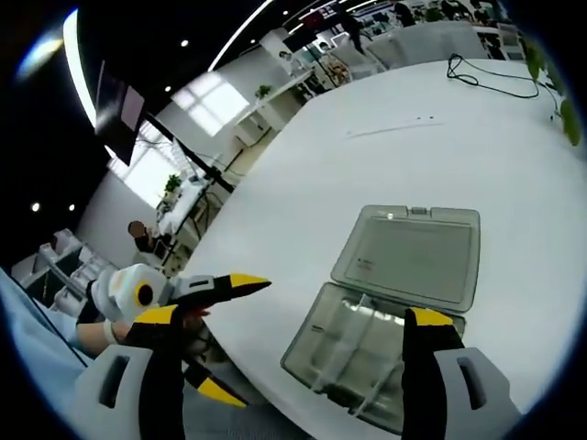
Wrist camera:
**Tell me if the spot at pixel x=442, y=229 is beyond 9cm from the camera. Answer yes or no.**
yes

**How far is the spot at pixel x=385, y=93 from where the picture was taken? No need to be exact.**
50cm

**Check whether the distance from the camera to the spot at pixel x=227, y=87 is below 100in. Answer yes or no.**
no

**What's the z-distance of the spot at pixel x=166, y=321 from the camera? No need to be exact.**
8cm

